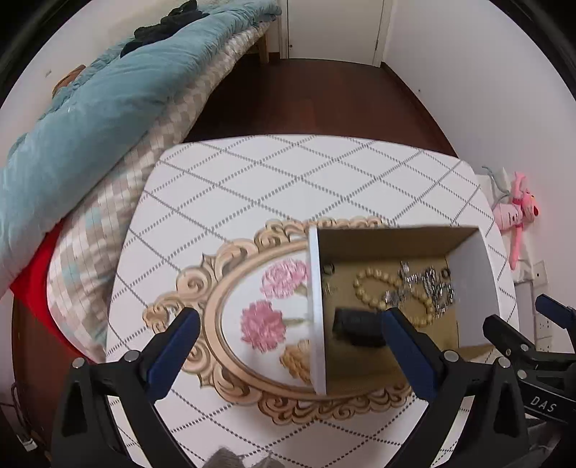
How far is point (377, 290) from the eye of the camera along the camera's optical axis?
0.676ft

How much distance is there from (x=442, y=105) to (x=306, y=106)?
31.58 inches

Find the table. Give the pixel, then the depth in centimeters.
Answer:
[288,172], 27.3 centimeters

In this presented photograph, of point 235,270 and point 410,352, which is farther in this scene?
point 235,270

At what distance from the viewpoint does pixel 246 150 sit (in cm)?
29.3

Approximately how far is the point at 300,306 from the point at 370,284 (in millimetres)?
73

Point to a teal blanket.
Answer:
(90,108)

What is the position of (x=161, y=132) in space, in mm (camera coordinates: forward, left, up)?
(336, 248, 217)

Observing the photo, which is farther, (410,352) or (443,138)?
(443,138)

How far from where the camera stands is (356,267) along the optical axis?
0.708 ft

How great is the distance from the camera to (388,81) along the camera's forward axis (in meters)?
1.318

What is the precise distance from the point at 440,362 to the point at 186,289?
0.732 ft

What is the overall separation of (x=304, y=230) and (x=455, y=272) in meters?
0.183

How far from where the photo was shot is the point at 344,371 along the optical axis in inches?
6.88

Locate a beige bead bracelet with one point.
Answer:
(370, 284)

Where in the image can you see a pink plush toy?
(518, 212)

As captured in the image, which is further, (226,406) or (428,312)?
(428,312)

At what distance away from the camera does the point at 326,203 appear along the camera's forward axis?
253 millimetres

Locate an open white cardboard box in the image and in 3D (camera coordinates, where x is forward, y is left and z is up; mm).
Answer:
[318, 309], at (135, -18, -41)

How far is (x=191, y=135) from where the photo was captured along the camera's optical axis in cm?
98.4

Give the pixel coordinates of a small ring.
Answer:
(328, 268)

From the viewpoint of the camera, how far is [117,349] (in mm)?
177

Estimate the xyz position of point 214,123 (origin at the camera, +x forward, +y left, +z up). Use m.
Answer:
(1.019, 0.405, 0.653)
